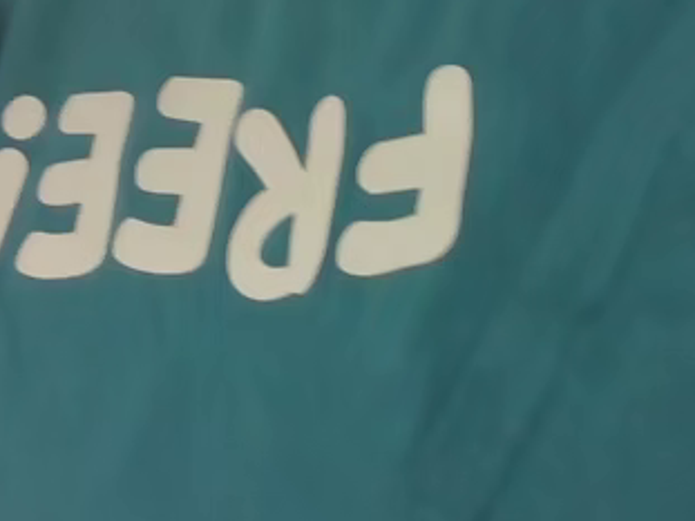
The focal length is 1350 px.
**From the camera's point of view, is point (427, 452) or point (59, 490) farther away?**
point (59, 490)

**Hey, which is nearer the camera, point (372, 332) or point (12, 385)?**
point (372, 332)

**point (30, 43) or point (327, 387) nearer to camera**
point (327, 387)

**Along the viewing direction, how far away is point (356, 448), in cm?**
29.0

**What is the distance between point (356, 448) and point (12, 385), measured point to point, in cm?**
12.0

